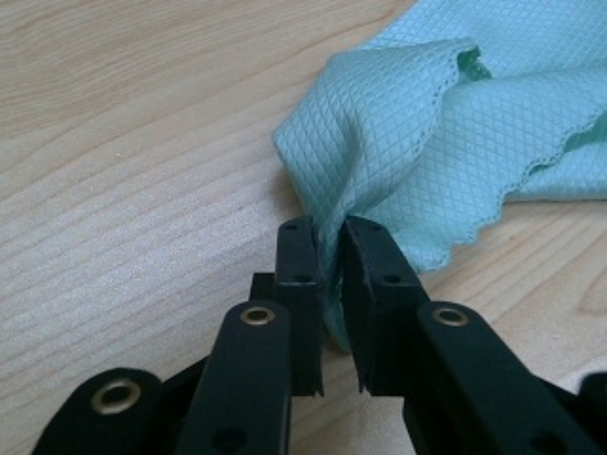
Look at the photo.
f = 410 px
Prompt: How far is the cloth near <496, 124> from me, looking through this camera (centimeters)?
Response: 11.7 centimeters

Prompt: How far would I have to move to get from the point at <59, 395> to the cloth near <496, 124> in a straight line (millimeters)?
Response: 137 millimeters

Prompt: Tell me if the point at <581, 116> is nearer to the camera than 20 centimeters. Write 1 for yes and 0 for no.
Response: 1

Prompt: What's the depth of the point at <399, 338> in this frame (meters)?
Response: 0.073 meters

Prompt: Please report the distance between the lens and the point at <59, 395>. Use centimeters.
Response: 10.1 centimeters

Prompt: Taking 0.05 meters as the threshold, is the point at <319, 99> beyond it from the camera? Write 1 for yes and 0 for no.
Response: 1

